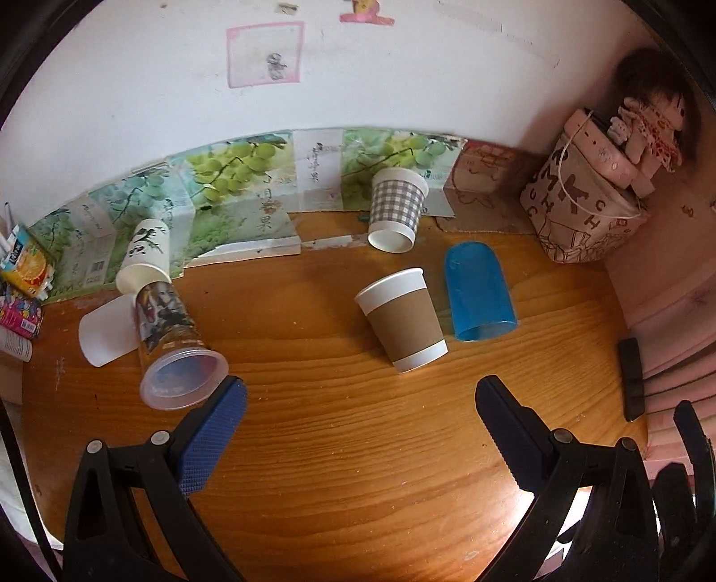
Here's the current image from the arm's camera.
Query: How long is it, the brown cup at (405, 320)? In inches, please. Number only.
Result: 3.3
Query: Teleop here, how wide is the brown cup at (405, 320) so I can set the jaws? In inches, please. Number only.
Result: 2.3
